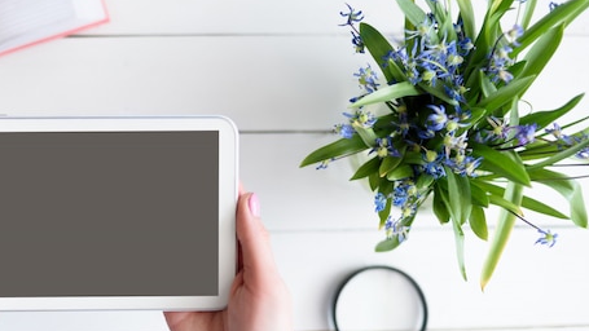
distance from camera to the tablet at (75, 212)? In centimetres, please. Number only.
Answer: 62.6
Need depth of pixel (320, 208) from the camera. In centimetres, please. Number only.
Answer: 74.1
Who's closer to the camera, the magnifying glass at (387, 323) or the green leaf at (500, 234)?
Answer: green leaf
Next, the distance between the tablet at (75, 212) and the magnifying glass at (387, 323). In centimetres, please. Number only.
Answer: 25.6
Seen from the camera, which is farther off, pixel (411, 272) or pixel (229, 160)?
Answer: pixel (411, 272)
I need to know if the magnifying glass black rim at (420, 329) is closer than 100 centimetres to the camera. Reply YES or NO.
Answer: YES
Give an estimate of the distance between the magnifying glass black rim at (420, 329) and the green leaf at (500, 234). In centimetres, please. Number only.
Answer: 13.6
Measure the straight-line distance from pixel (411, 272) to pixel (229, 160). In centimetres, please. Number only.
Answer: 20.5
